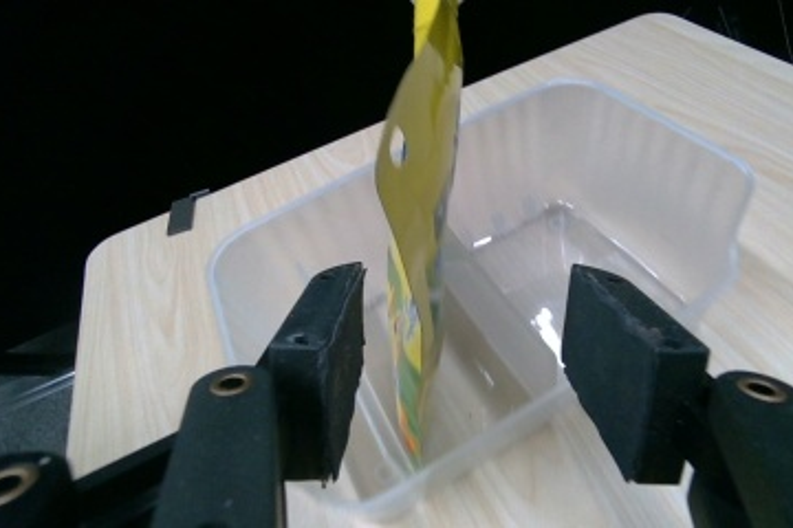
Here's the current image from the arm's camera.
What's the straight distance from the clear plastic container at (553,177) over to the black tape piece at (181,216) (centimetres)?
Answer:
31.5 centimetres
